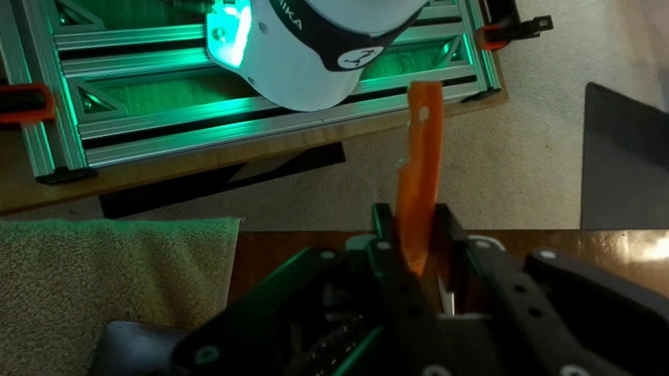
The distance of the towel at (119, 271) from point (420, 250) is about 260 mm.
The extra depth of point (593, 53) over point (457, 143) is 330 mm.
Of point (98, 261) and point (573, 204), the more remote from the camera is point (573, 204).
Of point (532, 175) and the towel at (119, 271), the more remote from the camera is point (532, 175).
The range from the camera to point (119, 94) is 365 mm.
